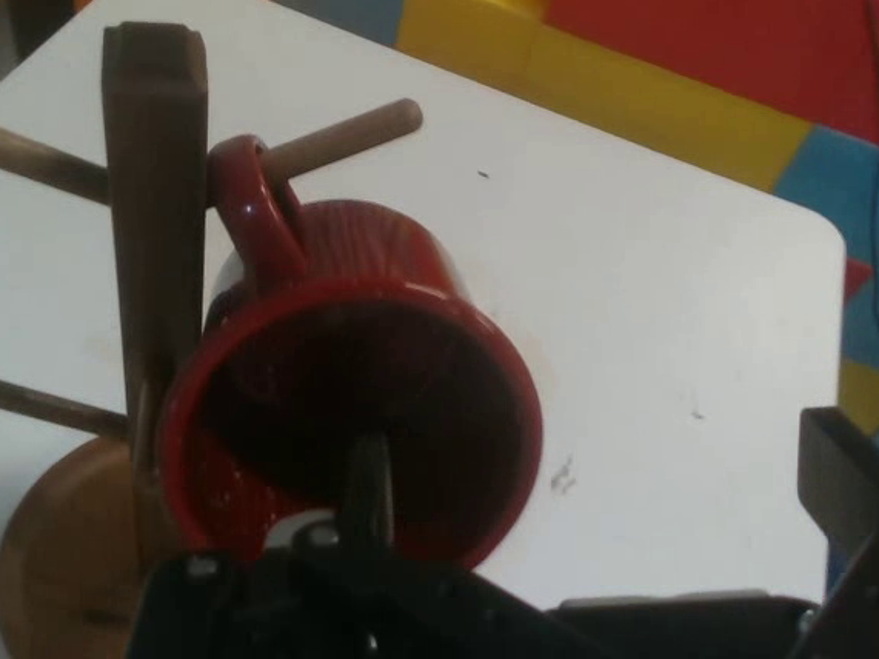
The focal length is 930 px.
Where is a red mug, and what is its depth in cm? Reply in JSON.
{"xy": [347, 334], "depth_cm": 30.8}
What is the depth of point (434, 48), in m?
1.068
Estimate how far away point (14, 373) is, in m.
0.508
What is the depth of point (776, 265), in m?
0.675
